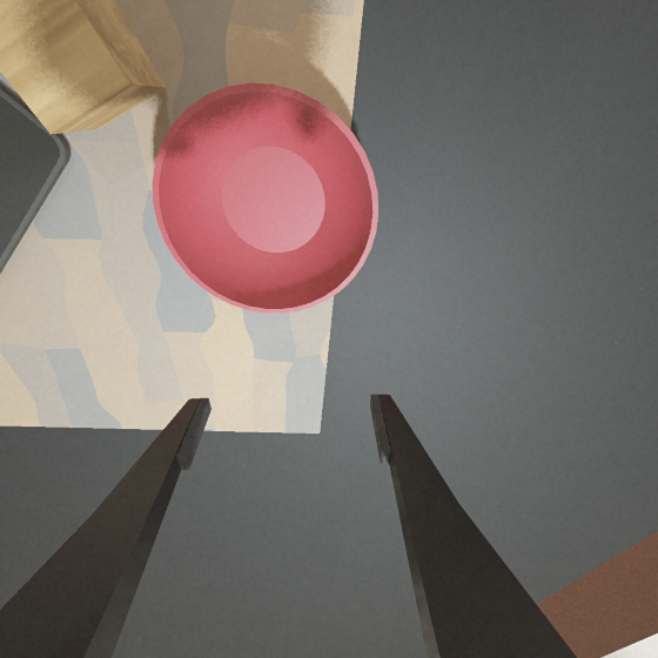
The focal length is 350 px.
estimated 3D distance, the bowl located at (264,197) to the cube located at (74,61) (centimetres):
9.6
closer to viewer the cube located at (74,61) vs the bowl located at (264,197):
cube
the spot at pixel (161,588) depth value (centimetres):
49.0
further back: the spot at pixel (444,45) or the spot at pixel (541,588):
spot at pixel (541,588)
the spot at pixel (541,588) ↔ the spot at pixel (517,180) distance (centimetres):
63.4
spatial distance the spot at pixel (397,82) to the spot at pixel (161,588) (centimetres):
64.4
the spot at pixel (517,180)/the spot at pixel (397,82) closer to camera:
spot at pixel (397,82)
